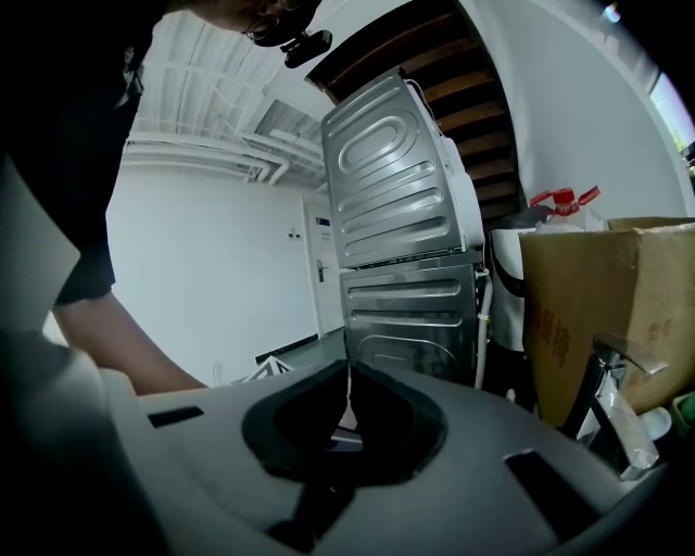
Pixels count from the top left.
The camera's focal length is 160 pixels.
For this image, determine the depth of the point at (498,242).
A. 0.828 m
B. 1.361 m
A
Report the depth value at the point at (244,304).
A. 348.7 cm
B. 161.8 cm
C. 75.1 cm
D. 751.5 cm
B
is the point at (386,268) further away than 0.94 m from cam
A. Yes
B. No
B
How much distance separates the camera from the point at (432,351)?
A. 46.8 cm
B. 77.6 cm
A
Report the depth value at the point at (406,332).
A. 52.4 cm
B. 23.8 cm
A
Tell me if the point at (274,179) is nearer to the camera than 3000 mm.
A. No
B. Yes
B
